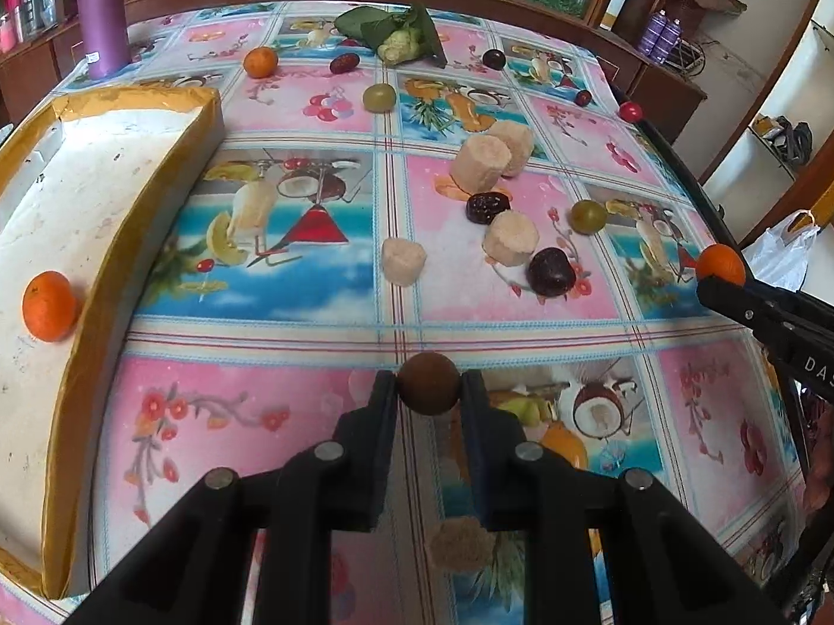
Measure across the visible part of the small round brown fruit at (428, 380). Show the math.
Physical span: about 2.1 cm
Edges: (428, 352), (428, 415)
Apparent span = 415 - 352 = 63 px
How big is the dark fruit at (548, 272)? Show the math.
Physical span: about 2.6 cm
Edges: (538, 252), (560, 295)
Apparent span = sqrt((560 - 538)^2 + (295 - 252)^2) = 48 px
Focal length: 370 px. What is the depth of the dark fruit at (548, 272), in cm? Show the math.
Distance from the camera = focal length * physical span / apparent span = 370 * 2.6 / 48 = 20.0 cm
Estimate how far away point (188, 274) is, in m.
0.155
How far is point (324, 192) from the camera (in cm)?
20.3
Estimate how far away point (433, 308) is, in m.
0.176
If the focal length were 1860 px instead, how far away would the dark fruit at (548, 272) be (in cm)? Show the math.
Distance from the camera = focal length * physical span / apparent span = 1860 * 2.6 / 48 = 100.8 cm
